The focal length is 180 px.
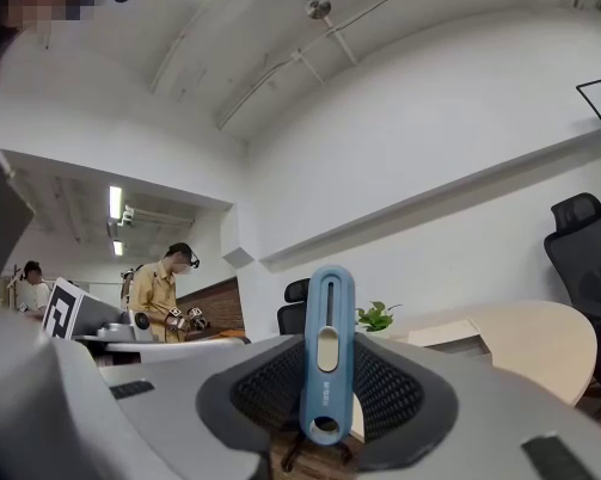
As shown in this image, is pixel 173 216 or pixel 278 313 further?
pixel 173 216

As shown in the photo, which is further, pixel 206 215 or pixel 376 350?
pixel 206 215

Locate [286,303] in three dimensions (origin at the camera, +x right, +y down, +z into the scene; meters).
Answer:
(-0.155, 0.653, 1.793)

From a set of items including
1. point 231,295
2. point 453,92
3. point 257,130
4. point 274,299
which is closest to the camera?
point 453,92

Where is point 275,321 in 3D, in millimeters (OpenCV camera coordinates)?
(-275, 849, 1791)

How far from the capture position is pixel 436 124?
88.1cm

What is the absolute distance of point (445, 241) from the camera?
932 mm

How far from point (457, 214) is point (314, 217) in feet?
3.449

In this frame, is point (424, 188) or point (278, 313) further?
point (278, 313)

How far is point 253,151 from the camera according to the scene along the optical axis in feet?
7.383

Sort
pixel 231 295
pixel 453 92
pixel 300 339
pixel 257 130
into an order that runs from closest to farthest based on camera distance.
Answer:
pixel 300 339
pixel 453 92
pixel 257 130
pixel 231 295

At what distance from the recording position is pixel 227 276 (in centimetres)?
242.4

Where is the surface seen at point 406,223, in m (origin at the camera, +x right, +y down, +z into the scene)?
(0.737, -0.114, 1.114)

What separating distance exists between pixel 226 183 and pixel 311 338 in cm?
217.9

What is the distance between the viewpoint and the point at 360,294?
128.2 cm

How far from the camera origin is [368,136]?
1214 mm

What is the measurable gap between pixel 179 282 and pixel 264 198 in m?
3.538

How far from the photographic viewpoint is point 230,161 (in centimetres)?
209.5

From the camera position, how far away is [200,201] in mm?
1822

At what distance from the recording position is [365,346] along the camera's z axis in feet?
0.284

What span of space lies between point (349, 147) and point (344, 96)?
0.635m

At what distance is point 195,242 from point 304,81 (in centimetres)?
326.5

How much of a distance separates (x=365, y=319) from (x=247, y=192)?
75.73 inches
